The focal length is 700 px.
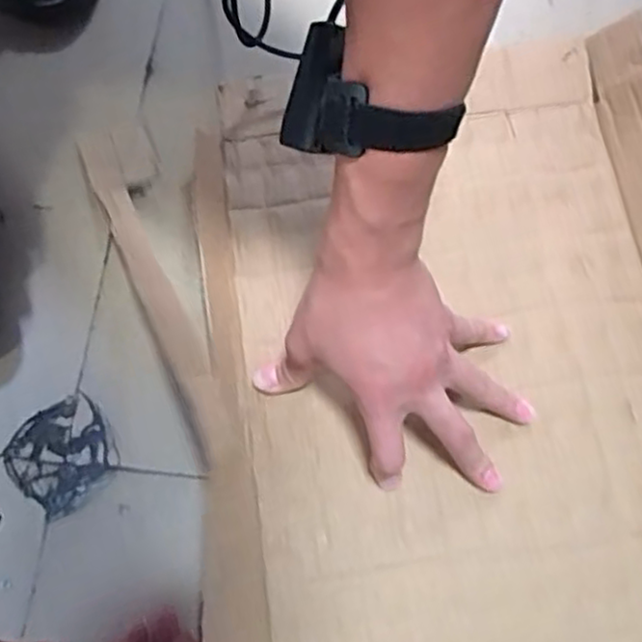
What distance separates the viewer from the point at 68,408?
0.481 meters

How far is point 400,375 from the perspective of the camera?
414mm

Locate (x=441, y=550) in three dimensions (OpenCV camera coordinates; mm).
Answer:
(79, 150, 458)

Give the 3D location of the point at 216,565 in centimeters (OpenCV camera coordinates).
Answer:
(-6.6, 15.5, 44.4)

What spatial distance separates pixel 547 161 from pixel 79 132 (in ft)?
1.211

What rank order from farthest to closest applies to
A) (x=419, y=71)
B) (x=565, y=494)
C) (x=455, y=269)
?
(x=455, y=269), (x=565, y=494), (x=419, y=71)

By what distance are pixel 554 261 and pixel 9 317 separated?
0.401 m

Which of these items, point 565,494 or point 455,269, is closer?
point 565,494

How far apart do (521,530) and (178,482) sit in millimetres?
229

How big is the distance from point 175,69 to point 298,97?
221 millimetres

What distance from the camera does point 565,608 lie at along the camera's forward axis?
446 mm

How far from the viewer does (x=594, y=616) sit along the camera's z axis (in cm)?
44.4

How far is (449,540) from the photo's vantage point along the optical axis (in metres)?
0.461

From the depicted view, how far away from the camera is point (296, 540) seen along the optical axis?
1.491 feet

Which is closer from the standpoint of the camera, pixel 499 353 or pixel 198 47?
pixel 499 353

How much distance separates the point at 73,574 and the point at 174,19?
44.0 centimetres

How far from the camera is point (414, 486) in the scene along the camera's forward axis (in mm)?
468

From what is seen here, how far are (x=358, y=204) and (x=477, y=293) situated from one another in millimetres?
184

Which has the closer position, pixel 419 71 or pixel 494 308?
pixel 419 71

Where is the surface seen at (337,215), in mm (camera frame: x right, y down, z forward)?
(9, -57, 374)

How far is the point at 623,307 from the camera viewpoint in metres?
0.513

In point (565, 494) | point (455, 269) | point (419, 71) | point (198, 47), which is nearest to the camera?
point (419, 71)

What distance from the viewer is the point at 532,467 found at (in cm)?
47.5
